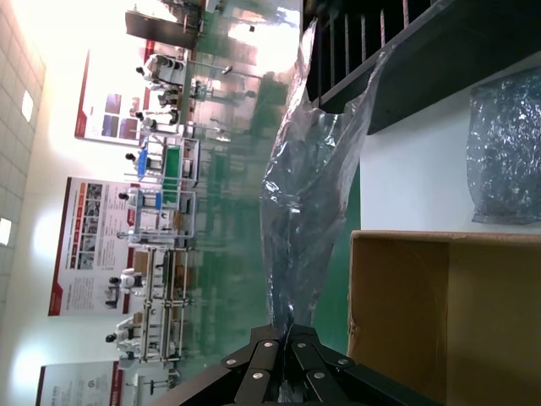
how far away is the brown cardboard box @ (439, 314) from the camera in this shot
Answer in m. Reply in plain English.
The estimated depth of the brown cardboard box @ (439, 314) from the camera is 0.41 meters.
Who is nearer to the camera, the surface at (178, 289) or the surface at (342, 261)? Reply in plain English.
Of the surface at (342, 261) and the surface at (178, 289), the one nearer the lens is the surface at (342, 261).
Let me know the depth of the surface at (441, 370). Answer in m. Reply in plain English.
The surface at (441, 370) lies at roughly 0.41 meters from the camera.
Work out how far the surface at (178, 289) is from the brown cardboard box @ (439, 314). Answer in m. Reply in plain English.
The vector from the surface at (178, 289) to the brown cardboard box @ (439, 314) has a length of 6.01 meters.
